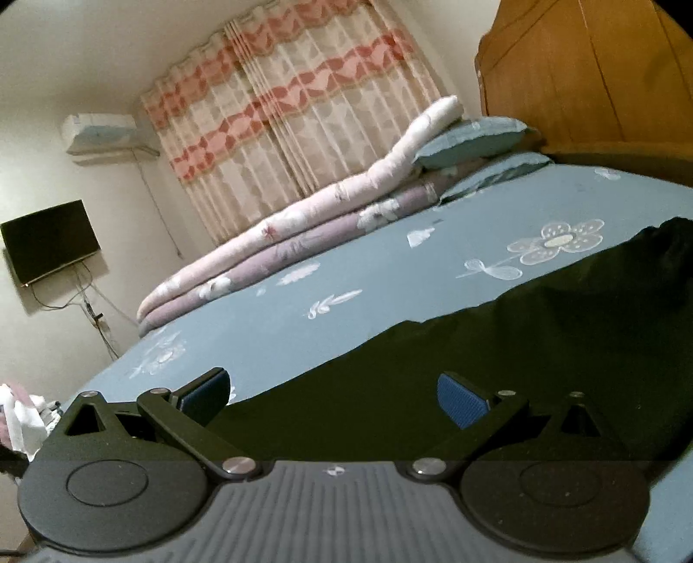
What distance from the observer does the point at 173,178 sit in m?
2.77

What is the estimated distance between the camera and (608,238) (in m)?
0.31

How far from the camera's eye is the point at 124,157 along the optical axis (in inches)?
92.61

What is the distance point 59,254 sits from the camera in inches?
59.15

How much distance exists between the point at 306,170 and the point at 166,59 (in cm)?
185.3

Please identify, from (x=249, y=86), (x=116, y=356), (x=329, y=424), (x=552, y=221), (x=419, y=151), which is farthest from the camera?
(x=249, y=86)

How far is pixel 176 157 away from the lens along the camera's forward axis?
8.740ft

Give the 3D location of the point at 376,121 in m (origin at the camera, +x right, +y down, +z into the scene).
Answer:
(0.322, -1.387, 2.258)

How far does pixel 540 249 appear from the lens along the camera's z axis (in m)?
0.40

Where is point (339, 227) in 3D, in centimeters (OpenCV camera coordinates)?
(1.7, -25.4, 115.7)

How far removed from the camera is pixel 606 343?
168 mm

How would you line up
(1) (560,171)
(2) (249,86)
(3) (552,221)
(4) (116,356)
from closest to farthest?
(3) (552,221) → (1) (560,171) → (4) (116,356) → (2) (249,86)

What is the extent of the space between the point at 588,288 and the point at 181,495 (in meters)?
0.29

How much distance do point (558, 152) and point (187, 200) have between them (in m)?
3.03

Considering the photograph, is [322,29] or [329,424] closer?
[329,424]

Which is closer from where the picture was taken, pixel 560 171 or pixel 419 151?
pixel 560 171

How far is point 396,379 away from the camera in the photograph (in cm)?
28.0

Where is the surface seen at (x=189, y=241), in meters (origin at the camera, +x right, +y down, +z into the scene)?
(-1.424, -0.552, 2.903)

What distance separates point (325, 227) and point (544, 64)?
96.8cm

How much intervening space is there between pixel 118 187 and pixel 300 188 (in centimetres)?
163.4

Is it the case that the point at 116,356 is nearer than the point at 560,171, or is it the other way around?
the point at 560,171

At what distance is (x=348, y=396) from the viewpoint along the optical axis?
29.4cm

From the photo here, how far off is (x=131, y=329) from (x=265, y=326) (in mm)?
1900
